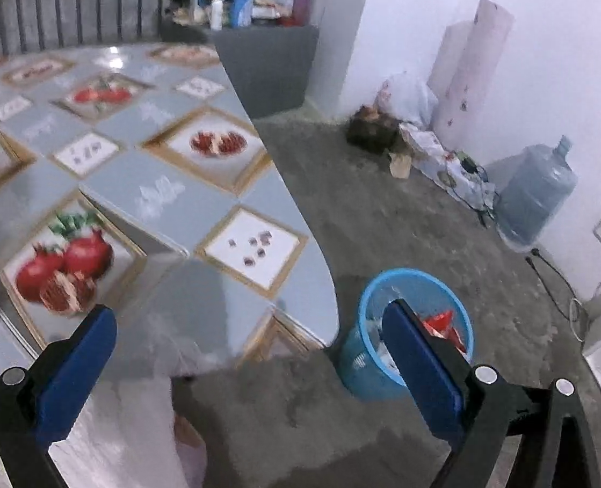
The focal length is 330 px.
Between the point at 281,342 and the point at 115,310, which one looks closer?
the point at 115,310

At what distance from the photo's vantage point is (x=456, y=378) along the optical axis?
7.5 centimetres

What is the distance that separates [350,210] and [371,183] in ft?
0.635

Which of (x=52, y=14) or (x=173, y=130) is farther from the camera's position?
(x=52, y=14)

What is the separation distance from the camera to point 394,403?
67.4 centimetres

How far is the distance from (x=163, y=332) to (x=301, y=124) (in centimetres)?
129.0

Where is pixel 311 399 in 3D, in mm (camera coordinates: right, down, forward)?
(34, 330, 648)

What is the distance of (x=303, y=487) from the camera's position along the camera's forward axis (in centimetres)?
52.3

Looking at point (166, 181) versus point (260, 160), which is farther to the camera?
point (260, 160)

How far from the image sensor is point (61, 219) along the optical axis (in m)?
0.222

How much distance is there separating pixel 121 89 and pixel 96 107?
58 mm

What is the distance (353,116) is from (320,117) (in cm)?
15.6

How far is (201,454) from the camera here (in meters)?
0.500

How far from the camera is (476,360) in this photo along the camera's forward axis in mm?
786

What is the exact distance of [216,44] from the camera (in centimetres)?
89.4

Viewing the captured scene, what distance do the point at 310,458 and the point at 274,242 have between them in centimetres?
53.2

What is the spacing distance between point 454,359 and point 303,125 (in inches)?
54.34

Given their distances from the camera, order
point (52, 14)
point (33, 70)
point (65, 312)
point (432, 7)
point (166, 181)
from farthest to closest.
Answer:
point (52, 14), point (432, 7), point (33, 70), point (166, 181), point (65, 312)

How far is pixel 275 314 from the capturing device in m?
0.225

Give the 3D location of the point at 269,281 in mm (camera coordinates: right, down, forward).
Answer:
(-22, 27, 237)

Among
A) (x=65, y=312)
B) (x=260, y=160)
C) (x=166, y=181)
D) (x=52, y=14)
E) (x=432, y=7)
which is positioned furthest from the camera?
(x=52, y=14)

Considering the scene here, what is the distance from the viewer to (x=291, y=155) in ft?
3.888

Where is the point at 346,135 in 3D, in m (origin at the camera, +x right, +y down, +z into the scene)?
(0.207, -0.456, 1.352)
